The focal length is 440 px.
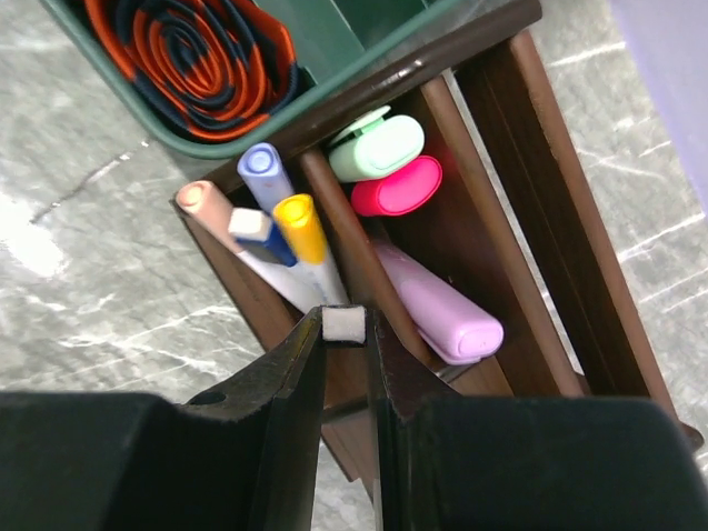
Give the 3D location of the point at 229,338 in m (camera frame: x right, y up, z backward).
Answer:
(-0.073, -0.043, -0.257)

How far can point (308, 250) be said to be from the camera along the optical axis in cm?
15.7

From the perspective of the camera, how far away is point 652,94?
0.31 meters

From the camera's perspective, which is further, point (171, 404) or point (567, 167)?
point (567, 167)

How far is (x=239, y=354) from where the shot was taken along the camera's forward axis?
260mm

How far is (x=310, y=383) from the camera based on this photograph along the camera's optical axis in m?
0.10

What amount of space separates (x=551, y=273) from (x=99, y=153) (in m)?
0.23

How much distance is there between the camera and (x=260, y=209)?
0.15 meters

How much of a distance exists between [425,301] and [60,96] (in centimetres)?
21.0

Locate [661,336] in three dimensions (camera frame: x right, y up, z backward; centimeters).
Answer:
(24.7, -5.7, -34.3)

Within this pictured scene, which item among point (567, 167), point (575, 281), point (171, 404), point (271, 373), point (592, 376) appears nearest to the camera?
point (171, 404)

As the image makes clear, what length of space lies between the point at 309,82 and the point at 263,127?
28 millimetres

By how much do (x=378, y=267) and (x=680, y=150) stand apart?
0.981 feet

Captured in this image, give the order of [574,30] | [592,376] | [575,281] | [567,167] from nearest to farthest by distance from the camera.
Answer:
1. [567,167]
2. [575,281]
3. [592,376]
4. [574,30]

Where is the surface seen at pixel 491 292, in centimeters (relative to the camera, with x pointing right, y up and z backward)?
(5.2, -1.0, -16.4)

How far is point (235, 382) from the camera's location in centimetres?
8.5

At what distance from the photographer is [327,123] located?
13.7 cm

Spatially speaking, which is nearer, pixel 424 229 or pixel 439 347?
pixel 439 347

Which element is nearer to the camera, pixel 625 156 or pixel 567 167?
pixel 567 167

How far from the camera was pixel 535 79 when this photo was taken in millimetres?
139

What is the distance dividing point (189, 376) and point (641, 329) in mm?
228

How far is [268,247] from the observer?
0.515 feet
